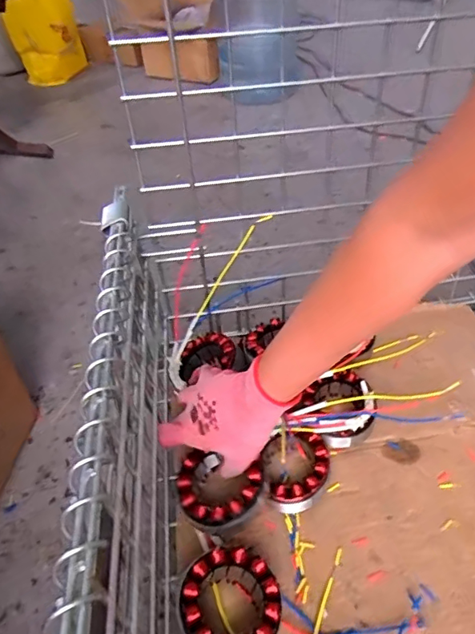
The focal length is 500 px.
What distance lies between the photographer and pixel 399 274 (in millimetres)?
323

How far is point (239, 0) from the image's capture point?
40.3 cm

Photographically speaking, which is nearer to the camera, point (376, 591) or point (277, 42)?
point (277, 42)

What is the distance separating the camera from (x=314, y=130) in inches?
19.46

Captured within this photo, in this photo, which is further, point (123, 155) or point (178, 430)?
point (123, 155)

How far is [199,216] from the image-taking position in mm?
553

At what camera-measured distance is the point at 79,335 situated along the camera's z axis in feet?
2.992

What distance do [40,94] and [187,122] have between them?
1483mm

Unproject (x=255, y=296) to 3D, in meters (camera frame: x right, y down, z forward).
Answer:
(0.024, -0.030, 0.655)

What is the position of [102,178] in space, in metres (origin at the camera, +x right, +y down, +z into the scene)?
(-0.344, -0.360, 1.267)

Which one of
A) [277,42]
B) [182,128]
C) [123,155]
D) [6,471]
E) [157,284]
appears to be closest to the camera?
[277,42]

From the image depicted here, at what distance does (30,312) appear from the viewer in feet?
3.191

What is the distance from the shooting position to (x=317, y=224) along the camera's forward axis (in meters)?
0.578

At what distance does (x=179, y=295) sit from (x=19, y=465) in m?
0.346

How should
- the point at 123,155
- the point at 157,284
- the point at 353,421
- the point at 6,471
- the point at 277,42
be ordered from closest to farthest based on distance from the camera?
the point at 277,42 → the point at 353,421 → the point at 157,284 → the point at 6,471 → the point at 123,155

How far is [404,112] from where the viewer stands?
0.492m

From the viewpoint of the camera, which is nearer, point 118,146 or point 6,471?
point 6,471

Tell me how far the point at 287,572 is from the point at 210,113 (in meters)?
0.447

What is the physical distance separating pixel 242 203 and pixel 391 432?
0.314m

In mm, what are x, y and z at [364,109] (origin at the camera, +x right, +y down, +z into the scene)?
(131, -215, 486)

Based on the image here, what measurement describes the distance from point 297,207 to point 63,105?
1371mm

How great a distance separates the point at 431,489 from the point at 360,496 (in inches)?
2.94

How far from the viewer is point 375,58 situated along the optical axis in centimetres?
45.0
